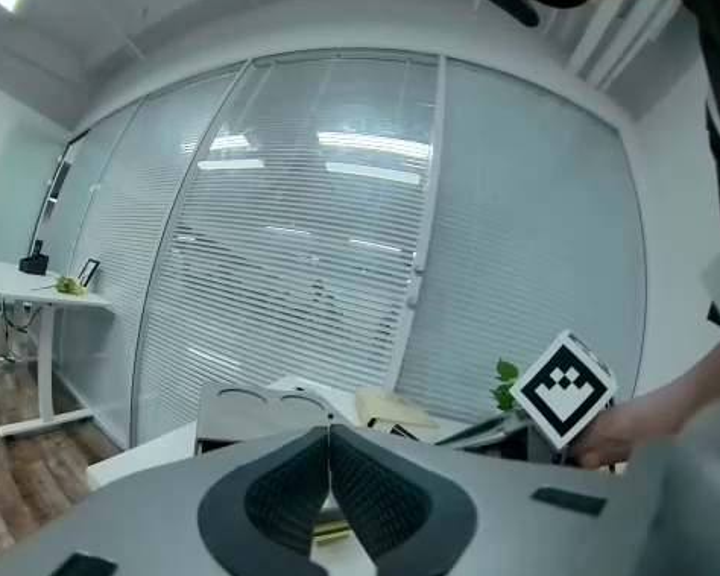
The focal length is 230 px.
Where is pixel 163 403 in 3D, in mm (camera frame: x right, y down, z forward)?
(-847, 485, 695)

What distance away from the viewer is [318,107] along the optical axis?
35.57 inches

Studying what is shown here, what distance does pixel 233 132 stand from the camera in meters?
0.917

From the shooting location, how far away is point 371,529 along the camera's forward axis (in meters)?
0.061

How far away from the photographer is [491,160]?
80.1 centimetres

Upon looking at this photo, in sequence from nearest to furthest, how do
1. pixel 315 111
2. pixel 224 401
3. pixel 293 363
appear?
pixel 224 401 < pixel 293 363 < pixel 315 111

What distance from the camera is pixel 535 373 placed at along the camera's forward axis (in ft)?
0.506

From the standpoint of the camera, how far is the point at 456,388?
660mm

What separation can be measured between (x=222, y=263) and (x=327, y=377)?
1.908ft

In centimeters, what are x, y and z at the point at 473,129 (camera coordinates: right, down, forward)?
(47.3, -65.3, 83.5)

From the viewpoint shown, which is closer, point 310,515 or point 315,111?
point 310,515

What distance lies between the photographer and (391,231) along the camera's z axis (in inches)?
30.04

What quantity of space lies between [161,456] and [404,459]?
0.285 metres

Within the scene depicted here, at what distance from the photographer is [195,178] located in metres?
0.884

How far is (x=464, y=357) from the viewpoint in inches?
26.65

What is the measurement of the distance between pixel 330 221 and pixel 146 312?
0.917 meters

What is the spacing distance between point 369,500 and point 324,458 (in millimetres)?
30

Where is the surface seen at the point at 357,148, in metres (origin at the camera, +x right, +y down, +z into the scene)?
(0.002, -0.542, 0.839)

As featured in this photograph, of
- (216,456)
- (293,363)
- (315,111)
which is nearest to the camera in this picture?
(216,456)

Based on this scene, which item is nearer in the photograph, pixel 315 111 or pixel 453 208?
pixel 453 208

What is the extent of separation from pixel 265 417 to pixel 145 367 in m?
0.973

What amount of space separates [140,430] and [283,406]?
1.106 meters

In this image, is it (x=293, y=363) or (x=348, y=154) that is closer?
(x=293, y=363)
